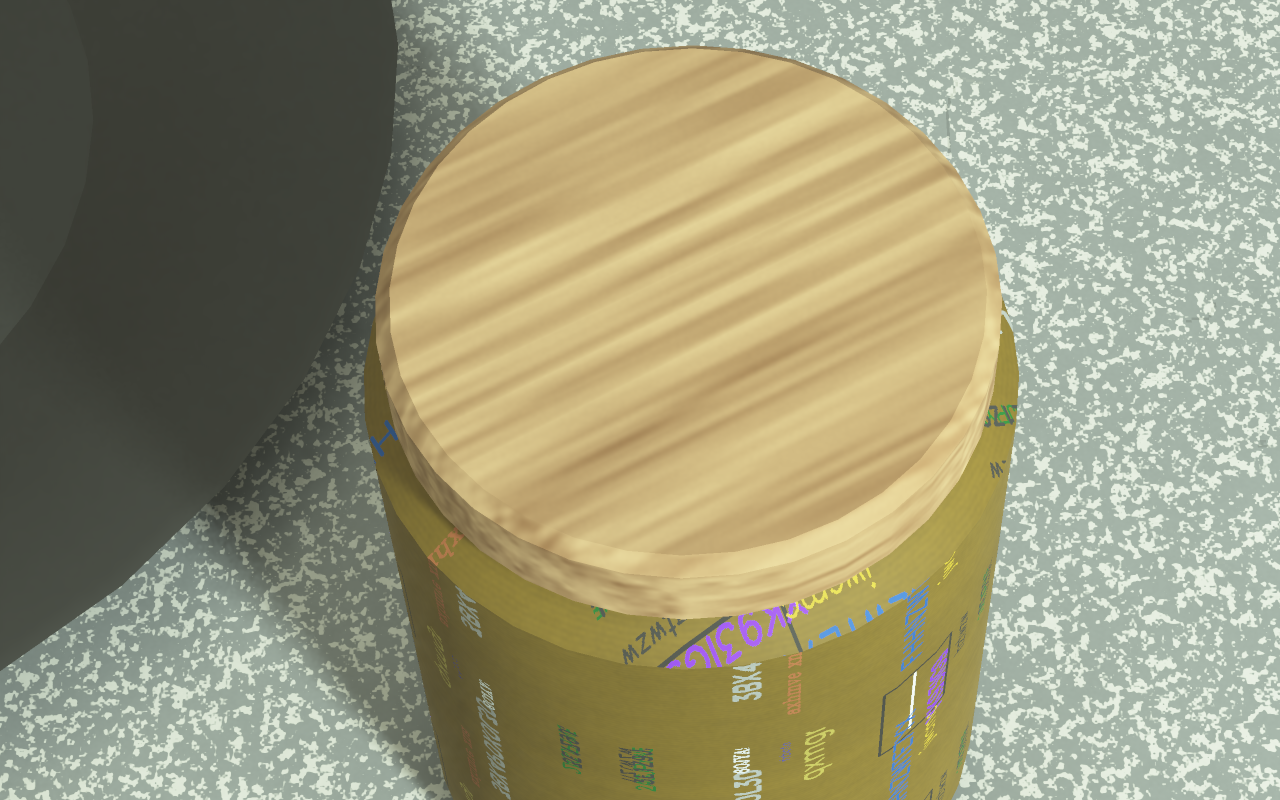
Measured point to point, pixel (523, 792) and the jar at pixel (694, 437) are 82 mm apart.
Between the jar at pixel (694, 437) and pixel (447, 126), the more distant from the lens is pixel (447, 126).
Pixel (291, 311) appears at a camera distance of 513 mm.
Measured from the camera, pixel (523, 792) is 434 mm away.
Comparing how far pixel (643, 241) and pixel (368, 46) are from the camera, the farther is pixel (368, 46).
In this image, the depth of pixel (914, 508) is roughly 375 mm.
The depth at pixel (36, 42) is 560 mm.
